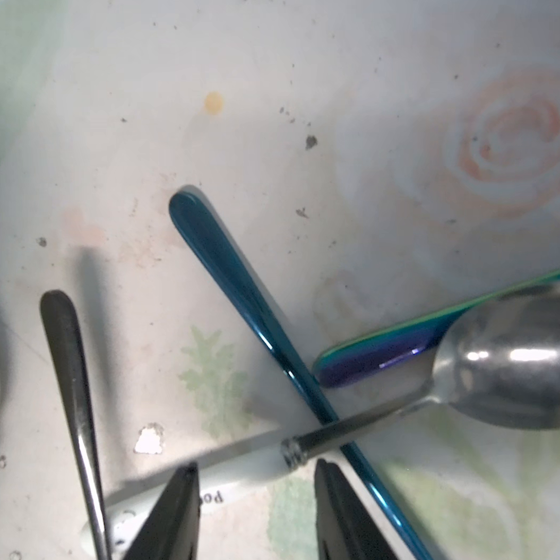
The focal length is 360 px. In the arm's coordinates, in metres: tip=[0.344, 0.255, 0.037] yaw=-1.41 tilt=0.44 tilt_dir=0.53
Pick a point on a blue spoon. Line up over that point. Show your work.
Blue spoon: pixel (198, 227)
Spot straight below the gripper: (260, 434)
Gap right in the image ≈ -0.020 m
Gap up in the image ≈ 0.063 m
Image right, in the arm's axes = (cos(yaw), sin(yaw)) = (cos(-1.41), sin(-1.41)) = (0.160, -0.987)
Image up, in the arm's axes = (-sin(yaw), cos(yaw)) = (0.987, 0.160)
Move = gap right × image right + gap up × image up = -0.020 × (0.160, -0.987) + 0.063 × (0.987, 0.160) = (0.059, 0.030) m
Goal = tip + move = (0.344, 0.255) + (0.059, 0.030) = (0.403, 0.285) m
Length of the move = √(0.059² + 0.030²) = 0.066 m
Already lined up (within 0.02 m)? 0.066 ≥ 0.02, so no
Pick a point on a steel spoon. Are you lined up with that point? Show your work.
Steel spoon: pixel (559, 353)
Spot straight below the gripper: (260, 434)
Gap right in the image ≈ 0.076 m
Gap up in the image ≈ 0.033 m
Image right, in the arm's axes = (cos(yaw), sin(yaw)) = (cos(-1.41), sin(-1.41)) = (0.160, -0.987)
Image up, in the arm's axes = (-sin(yaw), cos(yaw)) = (0.987, 0.160)
Move = gap right × image right + gap up × image up = 0.076 × (0.160, -0.987) + 0.033 × (0.987, 0.160) = (0.045, -0.070) m
Goal = tip + move = (0.344, 0.255) + (0.045, -0.070) = (0.389, 0.185) m
Length of the move = √(0.045² + (-0.070)²) = 0.083 m
Lined up (within 0.02 m)? 0.083 ≥ 0.02, so no
